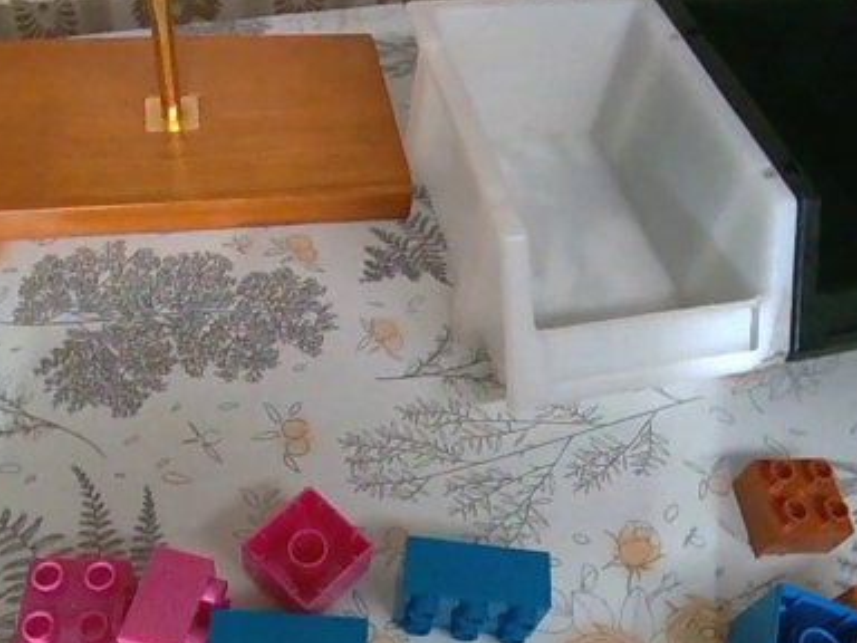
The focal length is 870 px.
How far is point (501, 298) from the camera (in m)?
0.316
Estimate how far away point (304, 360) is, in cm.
35.8
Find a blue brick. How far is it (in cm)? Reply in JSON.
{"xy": [476, 586], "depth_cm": 27.7}
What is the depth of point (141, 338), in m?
0.356
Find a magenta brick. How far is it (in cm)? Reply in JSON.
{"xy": [306, 552], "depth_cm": 29.6}
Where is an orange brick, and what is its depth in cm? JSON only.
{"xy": [795, 507], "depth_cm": 32.0}
